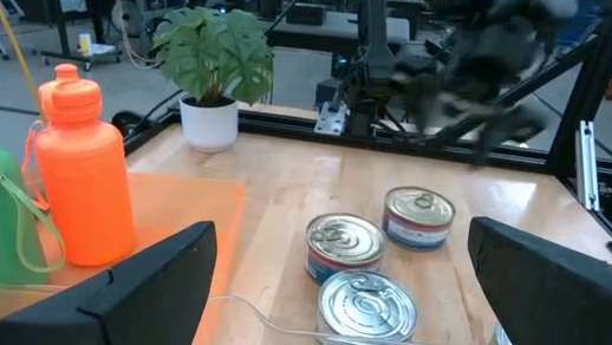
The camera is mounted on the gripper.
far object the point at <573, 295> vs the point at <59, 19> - the point at <59, 19>
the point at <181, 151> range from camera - 641 millimetres
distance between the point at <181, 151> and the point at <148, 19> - 4431 millimetres
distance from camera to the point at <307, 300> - 376 millimetres
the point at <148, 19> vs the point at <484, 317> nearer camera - the point at <484, 317>
